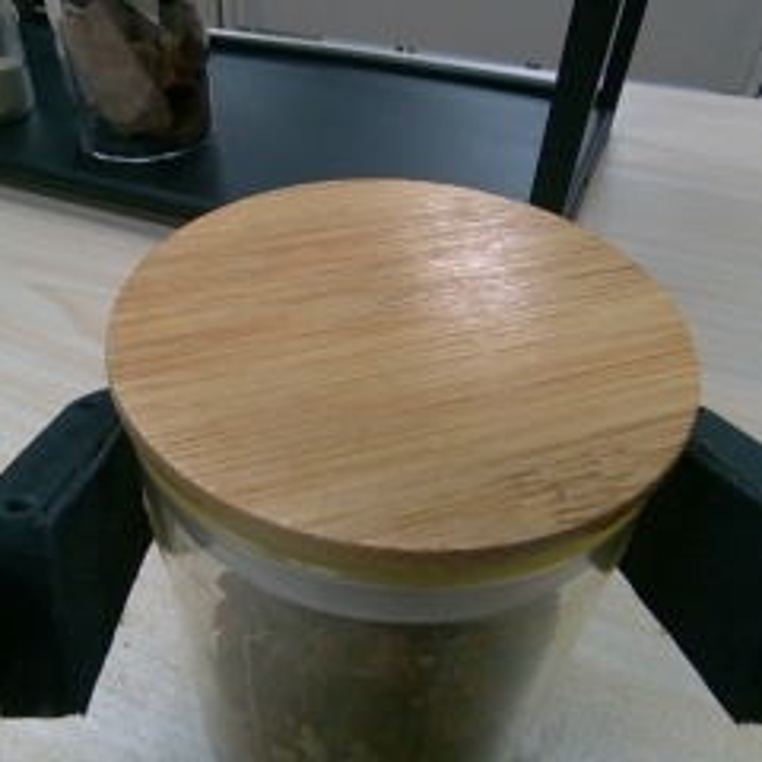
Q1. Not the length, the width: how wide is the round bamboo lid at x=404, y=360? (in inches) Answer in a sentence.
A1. From the image, the width of the round bamboo lid at x=404, y=360 is estimated at 2.1 in.

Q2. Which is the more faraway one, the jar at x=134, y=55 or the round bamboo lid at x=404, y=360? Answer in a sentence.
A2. Checking the jar at x=134, y=55 against the round bamboo lid at x=404, y=360, the farther from the camera turns out to be the jar.

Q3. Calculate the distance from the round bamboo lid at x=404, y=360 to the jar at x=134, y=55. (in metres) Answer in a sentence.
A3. Measured in 3D, the distance from the round bamboo lid at x=404, y=360 to the jar at x=134, y=55 is 0.259 m.

